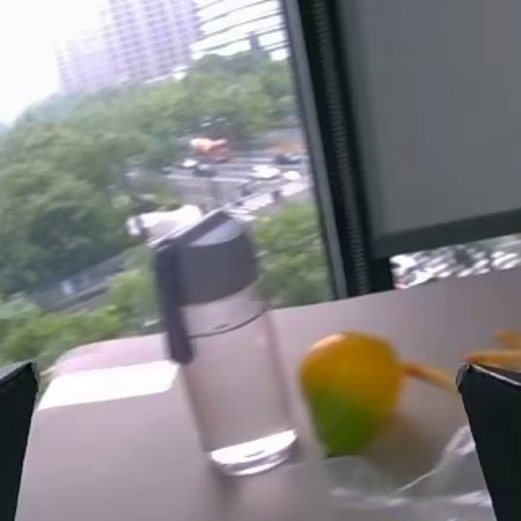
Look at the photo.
- how wide would u say the yellow-green fruit @ (350, 376) is
(Unit: metres) No need to be exact.
- 0.06m
- For the log: distance between the yellow-green fruit @ (350, 376) and the bottle @ (217, 321)? (Unit: metres) No need to be exact.
- 0.09m
